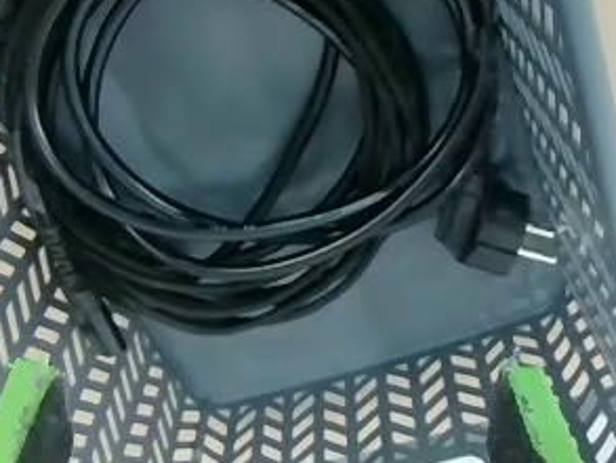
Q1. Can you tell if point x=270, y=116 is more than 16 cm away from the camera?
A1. yes

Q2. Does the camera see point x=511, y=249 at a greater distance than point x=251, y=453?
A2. no

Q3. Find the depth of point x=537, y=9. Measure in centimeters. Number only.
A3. 19.1

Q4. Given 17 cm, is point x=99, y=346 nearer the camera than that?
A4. no

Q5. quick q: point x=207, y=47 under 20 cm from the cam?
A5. no

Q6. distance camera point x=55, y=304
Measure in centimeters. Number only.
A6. 30.5

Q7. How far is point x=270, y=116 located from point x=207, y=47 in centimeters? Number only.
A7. 3.9

